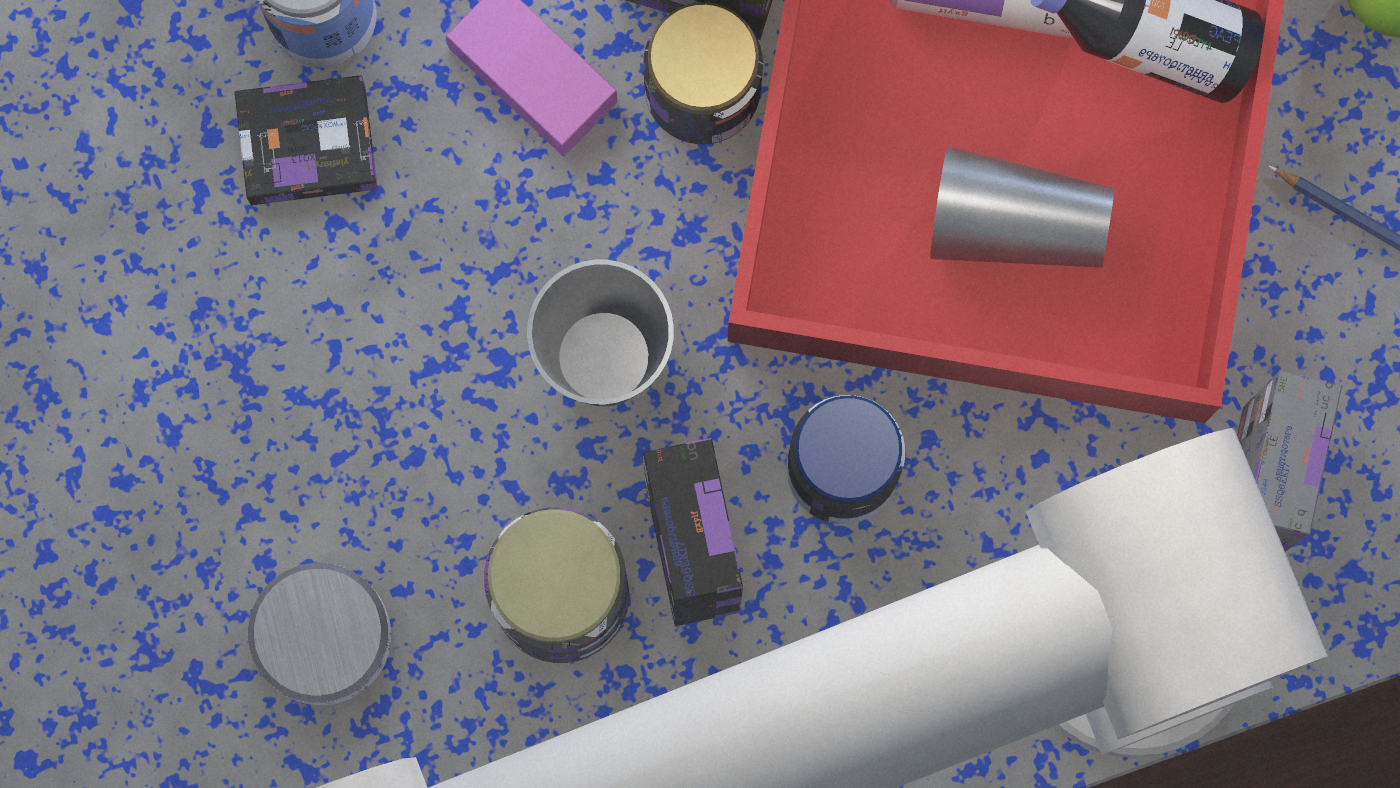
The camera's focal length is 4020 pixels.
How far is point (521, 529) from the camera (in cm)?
234.1
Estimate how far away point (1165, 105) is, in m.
2.514
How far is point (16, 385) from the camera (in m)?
2.490
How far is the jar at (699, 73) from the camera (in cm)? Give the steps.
Physical size ≈ 7.0 cm
Edges: (644, 73), (761, 73)
Size in the image = 761 - 644 = 117 px
Distance from the camera = focal length * physical size / size in the image = 4020 * 7.0 / 117 = 240.5 cm
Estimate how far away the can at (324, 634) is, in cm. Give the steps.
Physical size ≈ 8.6 cm
Edges: (248, 634), (390, 634)
Size in the image = 390 - 248 = 142 px
Distance from the camera = focal length * physical size / size in the image = 4020 * 8.6 / 142 = 243.5 cm
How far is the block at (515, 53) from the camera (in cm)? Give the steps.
Physical size ≈ 10.5 cm
Edges: (470, 11), (593, 126)
Size in the image = sqrt((593 - 470)^2 + (126 - 11)^2) = 168 px
Distance from the camera = focal length * physical size / size in the image = 4020 * 10.5 / 168 = 251.2 cm
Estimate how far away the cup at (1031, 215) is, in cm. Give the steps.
Physical size ≈ 10.5 cm
Edges: (937, 202), (1108, 227)
Size in the image = sqrt((1108 - 937)^2 + (227 - 202)^2) = 173 px
Distance from the camera = focal length * physical size / size in the image = 4020 * 10.5 / 173 = 244.0 cm
